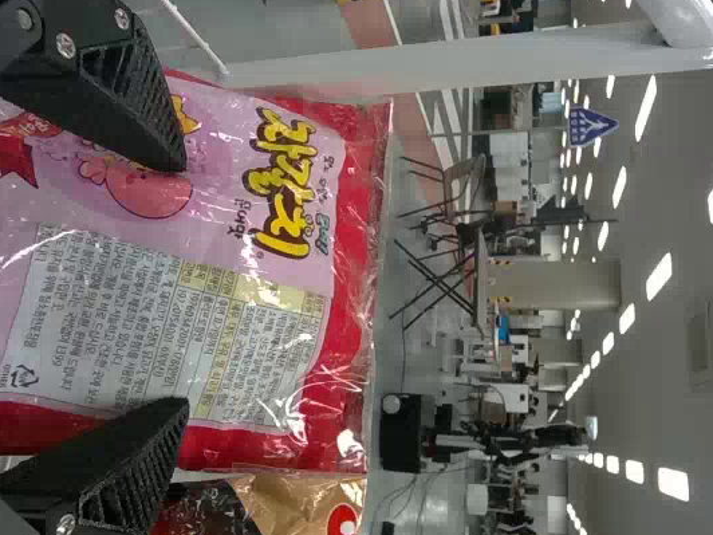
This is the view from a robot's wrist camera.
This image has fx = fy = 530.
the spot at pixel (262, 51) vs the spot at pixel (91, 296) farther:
spot at pixel (262, 51)
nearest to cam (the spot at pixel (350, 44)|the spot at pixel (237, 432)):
spot at pixel (237, 432)
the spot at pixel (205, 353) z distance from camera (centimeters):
18.7
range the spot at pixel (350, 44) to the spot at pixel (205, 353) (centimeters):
370.7
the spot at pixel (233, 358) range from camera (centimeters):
19.0
